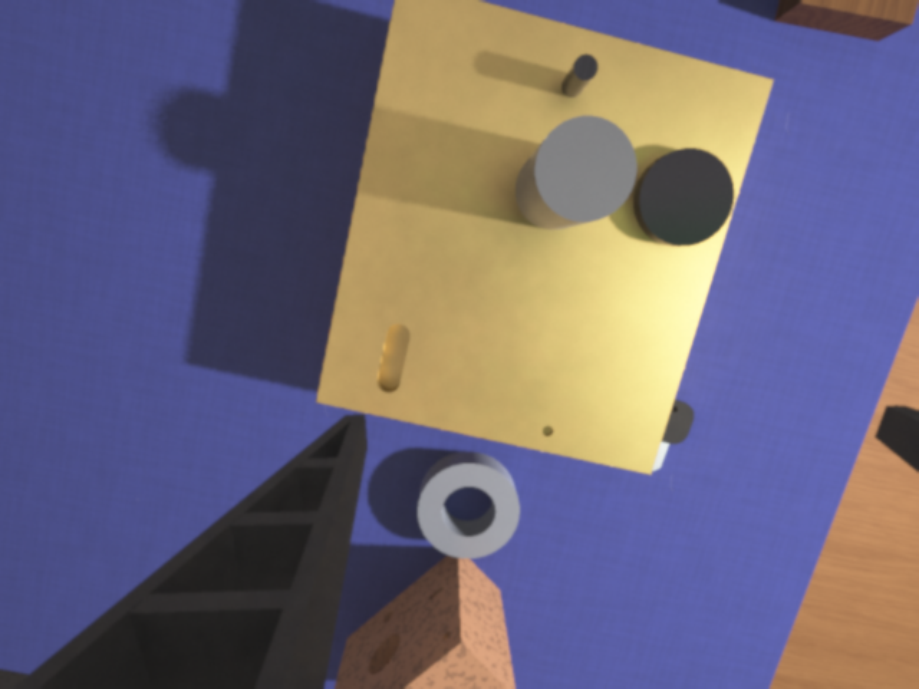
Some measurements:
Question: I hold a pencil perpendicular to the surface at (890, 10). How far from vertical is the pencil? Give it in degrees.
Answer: 1 degree

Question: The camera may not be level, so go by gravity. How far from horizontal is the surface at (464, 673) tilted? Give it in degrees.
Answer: 0 degrees

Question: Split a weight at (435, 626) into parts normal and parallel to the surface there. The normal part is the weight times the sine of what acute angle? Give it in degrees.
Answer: 0 degrees

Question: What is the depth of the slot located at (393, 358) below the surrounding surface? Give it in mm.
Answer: 9 millimetres

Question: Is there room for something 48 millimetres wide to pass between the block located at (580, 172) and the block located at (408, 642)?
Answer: yes

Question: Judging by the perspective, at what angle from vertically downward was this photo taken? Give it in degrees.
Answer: 10 degrees

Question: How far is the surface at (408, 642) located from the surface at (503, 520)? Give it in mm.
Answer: 83 millimetres

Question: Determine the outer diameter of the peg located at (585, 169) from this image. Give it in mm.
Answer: 38 millimetres

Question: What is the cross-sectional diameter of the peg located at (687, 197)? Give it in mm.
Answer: 44 millimetres

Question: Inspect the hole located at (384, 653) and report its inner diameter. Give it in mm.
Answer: 24 millimetres

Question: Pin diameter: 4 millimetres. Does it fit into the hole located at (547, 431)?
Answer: yes

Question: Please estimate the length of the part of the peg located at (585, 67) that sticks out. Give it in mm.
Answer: 24 millimetres

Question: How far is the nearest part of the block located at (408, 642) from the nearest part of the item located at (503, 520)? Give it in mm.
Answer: 4 millimetres

